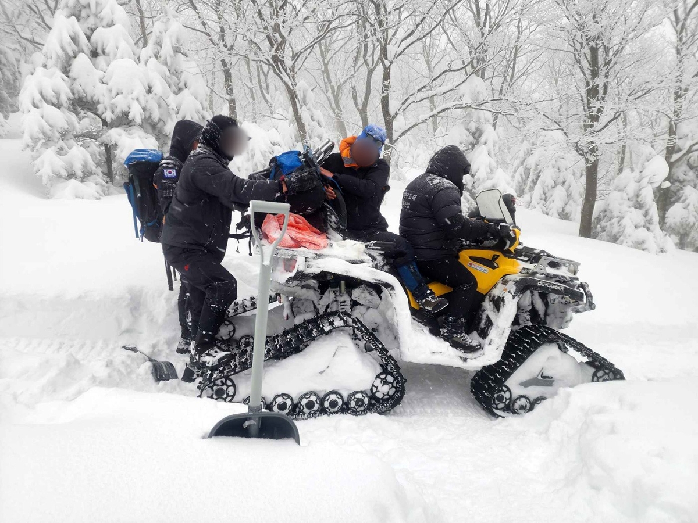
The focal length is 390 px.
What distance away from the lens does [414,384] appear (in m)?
3.91

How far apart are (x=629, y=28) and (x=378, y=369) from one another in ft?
43.0

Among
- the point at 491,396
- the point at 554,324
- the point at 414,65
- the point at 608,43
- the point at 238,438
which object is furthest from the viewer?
the point at 414,65

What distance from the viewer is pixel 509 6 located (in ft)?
35.1

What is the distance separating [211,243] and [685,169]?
68.9ft

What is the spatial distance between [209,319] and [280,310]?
863 millimetres

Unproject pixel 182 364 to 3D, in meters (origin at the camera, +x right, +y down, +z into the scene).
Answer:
(-1.71, 1.06, 4.00)

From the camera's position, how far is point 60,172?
9406mm

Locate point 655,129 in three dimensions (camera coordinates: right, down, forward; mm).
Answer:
(12556, -5415, 15961)

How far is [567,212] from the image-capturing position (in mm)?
20875

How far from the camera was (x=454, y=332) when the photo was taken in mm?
3564

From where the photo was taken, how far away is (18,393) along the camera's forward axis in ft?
9.70

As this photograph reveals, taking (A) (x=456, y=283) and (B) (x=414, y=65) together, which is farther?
(B) (x=414, y=65)

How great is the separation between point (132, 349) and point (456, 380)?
3251mm

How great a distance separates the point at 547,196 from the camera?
70.1ft

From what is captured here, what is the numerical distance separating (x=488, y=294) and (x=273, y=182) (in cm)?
226

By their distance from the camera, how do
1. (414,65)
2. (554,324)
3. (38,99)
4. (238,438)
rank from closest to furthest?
1. (238,438)
2. (554,324)
3. (38,99)
4. (414,65)

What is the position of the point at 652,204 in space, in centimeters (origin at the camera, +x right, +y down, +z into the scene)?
(1116, -211, 1435)

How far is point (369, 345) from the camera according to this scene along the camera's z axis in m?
3.39

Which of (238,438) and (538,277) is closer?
(238,438)

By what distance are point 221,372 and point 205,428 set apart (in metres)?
1.38

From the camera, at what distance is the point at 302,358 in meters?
3.27

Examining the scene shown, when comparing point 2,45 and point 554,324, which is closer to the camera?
point 554,324
